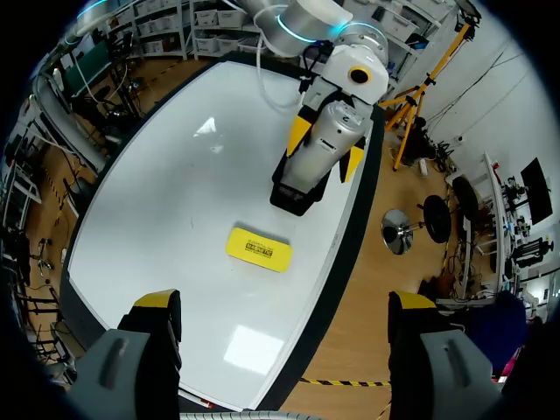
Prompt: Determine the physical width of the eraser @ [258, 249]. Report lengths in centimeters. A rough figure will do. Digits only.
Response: 5

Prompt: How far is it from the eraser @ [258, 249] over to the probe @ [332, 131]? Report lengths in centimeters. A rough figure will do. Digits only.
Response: 22

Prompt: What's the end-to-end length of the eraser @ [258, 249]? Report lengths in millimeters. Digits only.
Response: 111

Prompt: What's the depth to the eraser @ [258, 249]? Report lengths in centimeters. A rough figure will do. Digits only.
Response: 30

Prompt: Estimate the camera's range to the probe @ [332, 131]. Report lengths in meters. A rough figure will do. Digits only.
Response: 0.16

